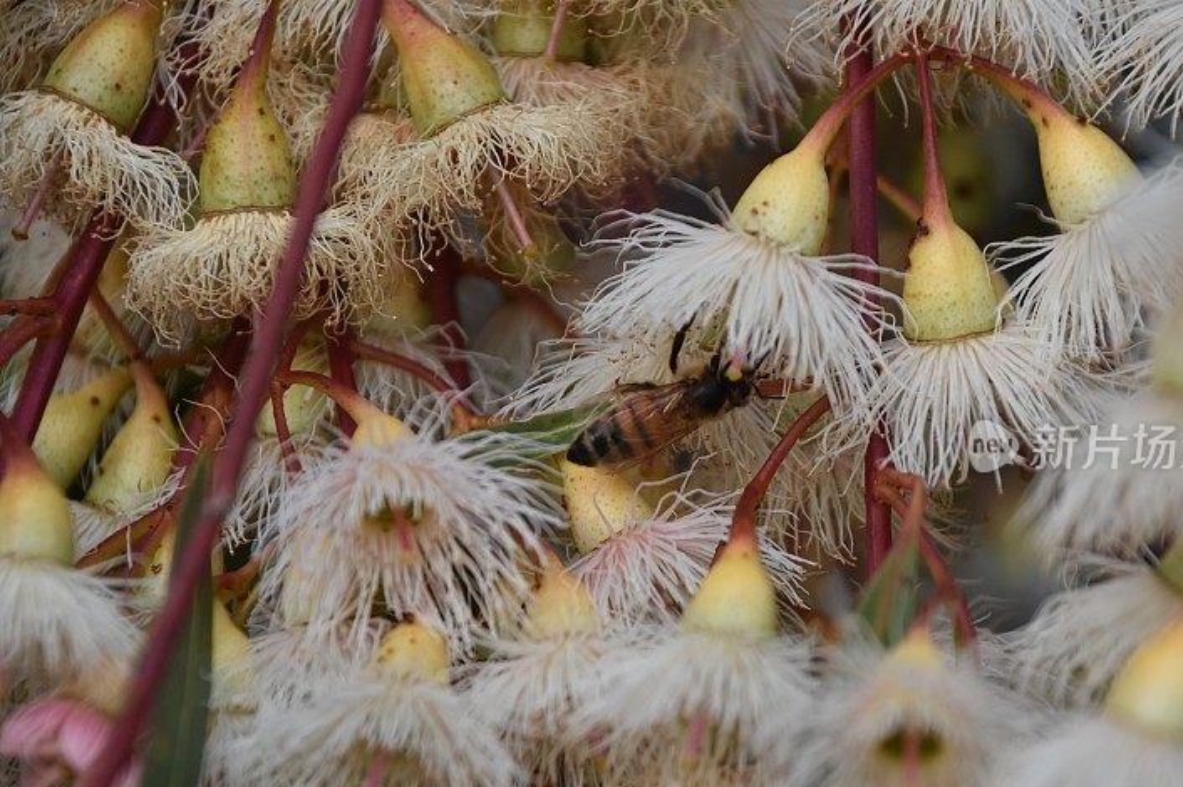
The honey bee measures 0.2 inches across.
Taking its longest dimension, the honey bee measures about 0.5 inches.
